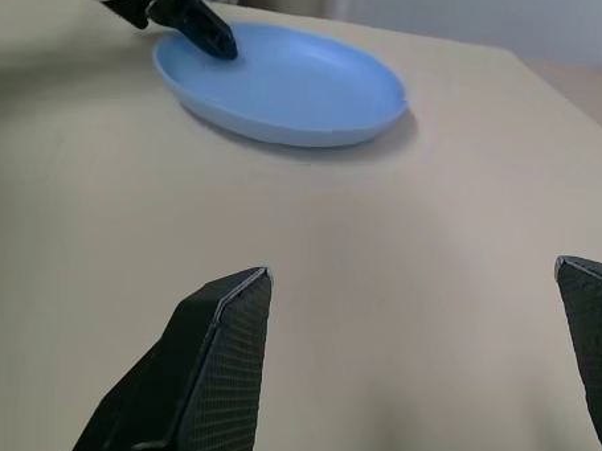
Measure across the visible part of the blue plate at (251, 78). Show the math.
Real span: about 17.9 cm
Endpoints: (154, 55), (400, 114)
Apparent span = sqrt((400 - 154)^2 + (114 - 55)^2) = 253 px
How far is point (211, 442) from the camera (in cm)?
6.6
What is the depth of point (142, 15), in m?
0.385
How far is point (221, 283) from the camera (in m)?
0.085
